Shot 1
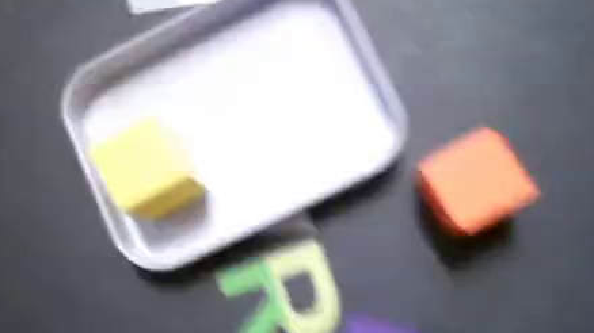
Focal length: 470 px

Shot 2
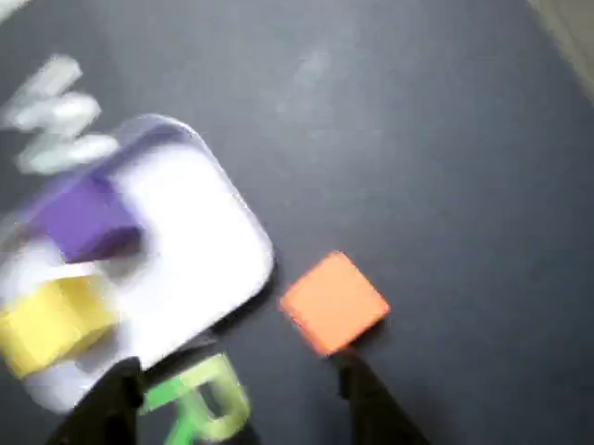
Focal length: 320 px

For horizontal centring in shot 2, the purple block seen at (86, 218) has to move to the right.
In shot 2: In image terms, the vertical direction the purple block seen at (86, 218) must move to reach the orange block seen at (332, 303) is down.
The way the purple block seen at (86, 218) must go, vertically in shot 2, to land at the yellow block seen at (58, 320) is down.
